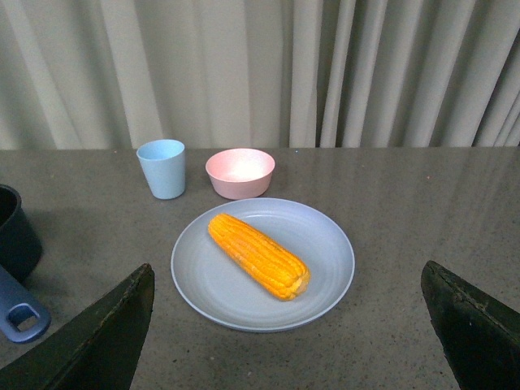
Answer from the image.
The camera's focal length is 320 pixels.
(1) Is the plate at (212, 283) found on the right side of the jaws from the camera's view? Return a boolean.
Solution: false
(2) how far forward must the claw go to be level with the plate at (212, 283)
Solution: 20.6 cm
